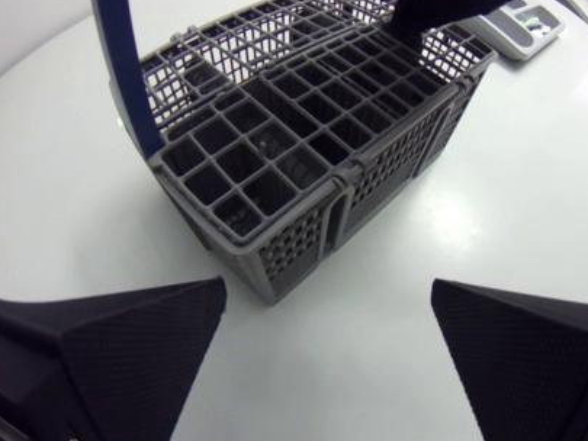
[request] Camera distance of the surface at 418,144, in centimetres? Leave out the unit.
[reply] 19.7
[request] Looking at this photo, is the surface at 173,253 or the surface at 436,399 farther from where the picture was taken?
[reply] surface at 173,253
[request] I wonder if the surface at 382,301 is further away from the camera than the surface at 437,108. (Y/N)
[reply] Y.
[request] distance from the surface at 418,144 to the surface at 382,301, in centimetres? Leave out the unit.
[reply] 11.2
